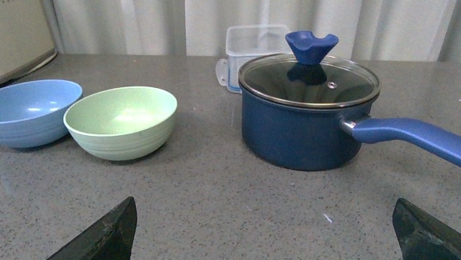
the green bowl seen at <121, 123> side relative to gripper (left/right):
left
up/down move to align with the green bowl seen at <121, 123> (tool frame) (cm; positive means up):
-13.7
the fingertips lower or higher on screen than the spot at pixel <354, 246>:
higher
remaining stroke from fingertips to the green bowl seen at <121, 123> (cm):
31.5
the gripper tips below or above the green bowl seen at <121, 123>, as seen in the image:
below
